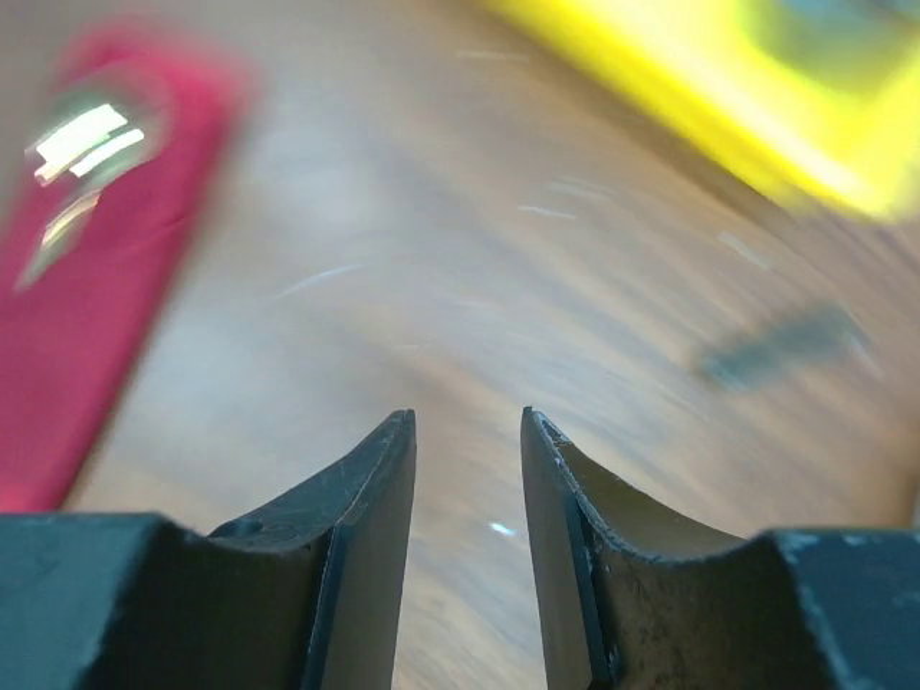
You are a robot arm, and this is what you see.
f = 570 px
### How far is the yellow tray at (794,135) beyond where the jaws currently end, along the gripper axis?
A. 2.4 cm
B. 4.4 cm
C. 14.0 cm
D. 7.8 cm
C. 14.0 cm

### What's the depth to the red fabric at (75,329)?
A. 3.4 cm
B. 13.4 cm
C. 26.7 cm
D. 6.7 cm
C. 26.7 cm

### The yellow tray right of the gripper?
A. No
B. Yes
B. Yes

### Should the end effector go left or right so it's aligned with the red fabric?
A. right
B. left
B. left

